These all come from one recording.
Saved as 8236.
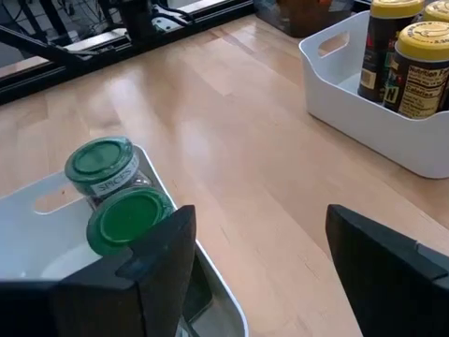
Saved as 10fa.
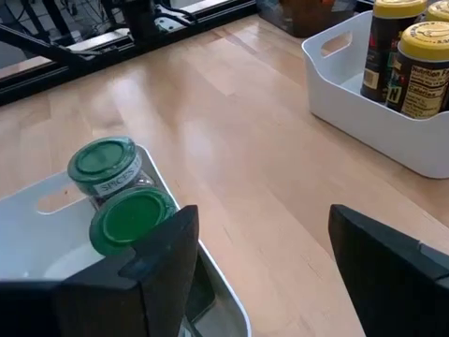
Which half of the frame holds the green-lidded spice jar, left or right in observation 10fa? left
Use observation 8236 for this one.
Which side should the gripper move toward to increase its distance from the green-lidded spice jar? right
